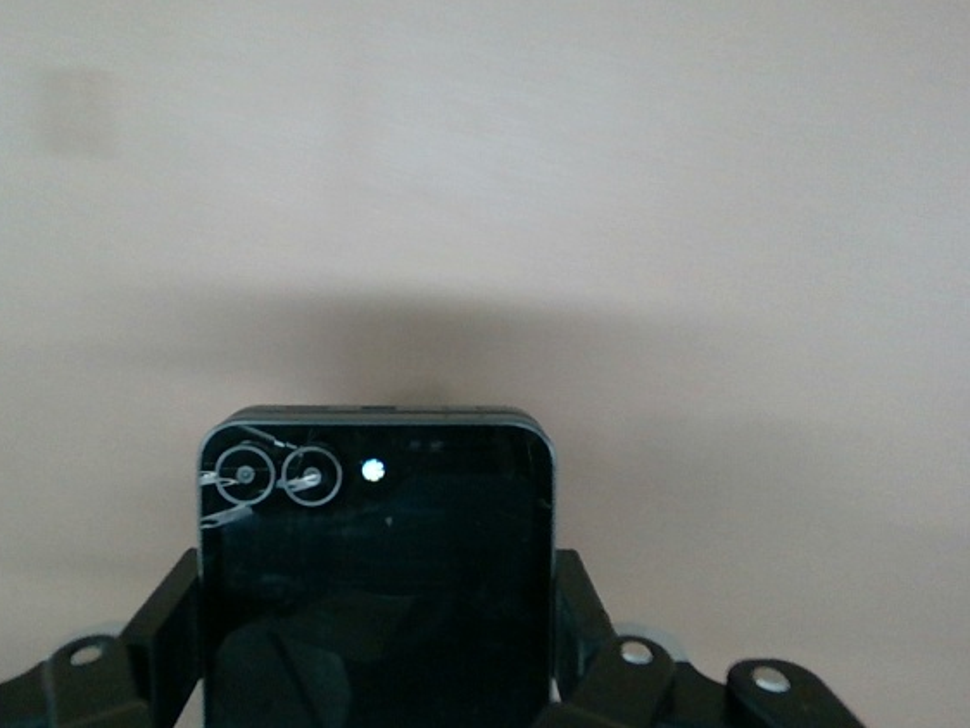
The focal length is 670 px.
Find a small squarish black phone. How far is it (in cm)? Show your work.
Position in the image: (377, 537)
Edge pixels: (201, 567), (551, 567)
Apparent span = 551 − 201 = 350 px
Real span ≈ 6.9 cm
Distance = focal length × real span / apparent span = 670 × 6.9 / 350 = 13.2 cm
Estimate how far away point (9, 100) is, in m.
0.23
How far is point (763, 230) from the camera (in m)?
0.23
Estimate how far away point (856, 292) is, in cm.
23.4
